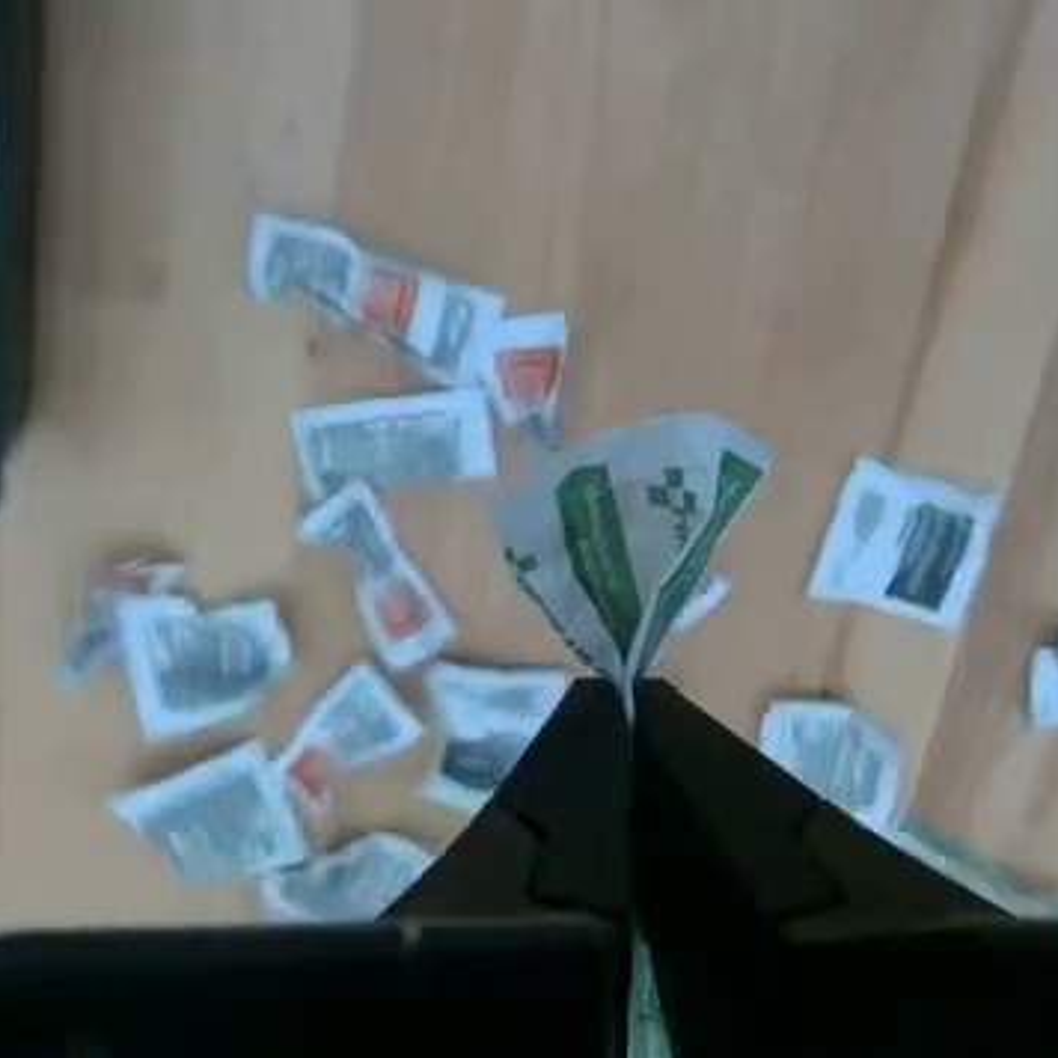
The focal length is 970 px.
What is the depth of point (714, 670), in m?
0.333
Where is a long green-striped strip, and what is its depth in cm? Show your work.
Position in the image: (586, 494)
Edges: (578, 471), (625, 659)
Span in the image = √((625 - 578)² + (659 - 471)²) = 194 px
Physical span ≈ 2.3 cm
Depth = focal length × physical span / span in the image = 970 × 2.3 / 194 = 11.5 cm
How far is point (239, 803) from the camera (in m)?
0.338
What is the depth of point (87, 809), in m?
0.339
